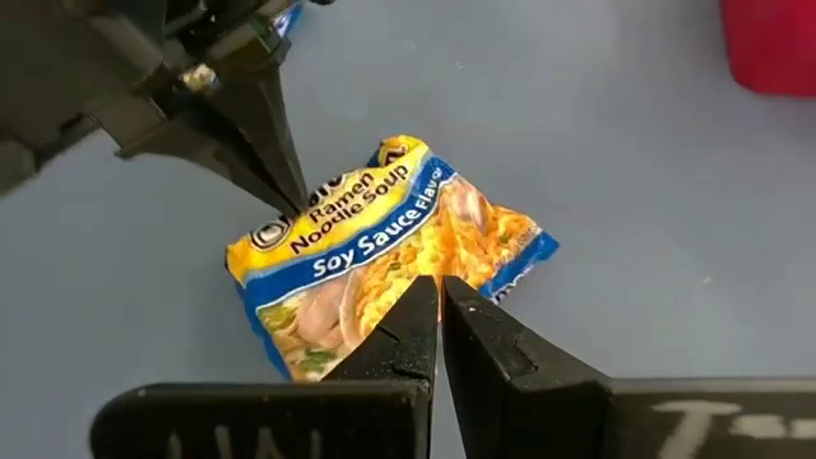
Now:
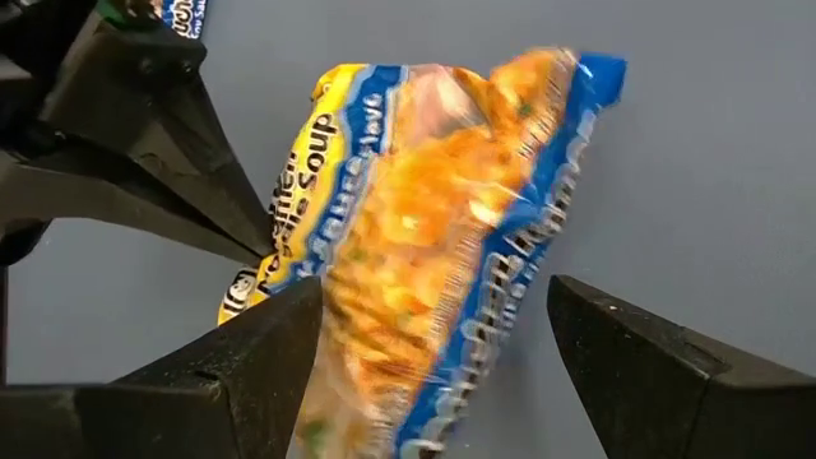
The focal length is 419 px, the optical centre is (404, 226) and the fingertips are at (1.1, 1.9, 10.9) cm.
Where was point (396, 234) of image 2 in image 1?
[424, 267]
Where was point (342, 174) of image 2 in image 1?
[399, 212]
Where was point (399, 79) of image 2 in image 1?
[450, 178]
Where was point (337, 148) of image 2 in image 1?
[399, 189]
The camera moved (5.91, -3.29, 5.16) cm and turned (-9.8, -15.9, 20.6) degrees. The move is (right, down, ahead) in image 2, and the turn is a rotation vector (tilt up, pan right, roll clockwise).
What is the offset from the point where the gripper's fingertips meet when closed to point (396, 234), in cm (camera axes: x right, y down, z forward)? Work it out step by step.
Same point in image 1: (424, 267)
Lens distortion: small
Without the rotation = (424, 267) rotated by (9.8, 15.9, -20.6) degrees = (544, 165)
Shift in x = 544 - 396 = 148 px
Pixels from centre = 544 - 404 = 140 px
Depth = (focal length * move right - pixels from centre * move ahead) / shift = (419 * 5.91 - 140 * 5.16) / 148 = (2476.29 - 722.4) / 148 = 1753.89 / 148 = 11.9 cm
Right of the camera = (x - centre x) * depth / focal length = (396 - 404) * 11.9 / 419 = -0.2 cm
Down from the camera = (y - centre y) * depth / focal length = (234 - 226) * 11.9 / 419 = 0.2 cm
From the fingertips = (right, down, depth) - fingertips = (-0.2, 0.2, 11.9) - (1.1, 1.9, 10.9) = (-1.3, -1.7, 1.0) cm
Is that point where the fingertips would close? maybe
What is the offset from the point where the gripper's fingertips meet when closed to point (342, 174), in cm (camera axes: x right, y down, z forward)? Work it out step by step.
Same point in image 1: (399, 212)
Lens distortion: small
Without the rotation = (399, 212) rotated by (9.8, 15.9, -20.6) degrees = (498, 120)
Shift in x = 498 - 342 = 156 px
Pixels from centre = 498 - 404 = 94 px
Depth = (focal length * move right - pixels from centre * move ahead) / shift = (419 * 5.91 - 94 * 5.16) / 156 = (2476.29 - 485.04) / 156 = 1991.25 / 156 = 12.8 cm
Right of the camera = (x - centre x) * depth / focal length = (342 - 404) * 12.8 / 419 = -1.9 cm
Down from the camera = (y - centre y) * depth / focal length = (174 - 226) * 12.8 / 419 = -1.6 cm
From the fingertips = (right, down, depth) - fingertips = (-1.9, -1.6, 12.8) - (1.1, 1.9, 10.9) = (-3.0, -3.5, 1.9) cm
Is that point where the fingertips would close? no
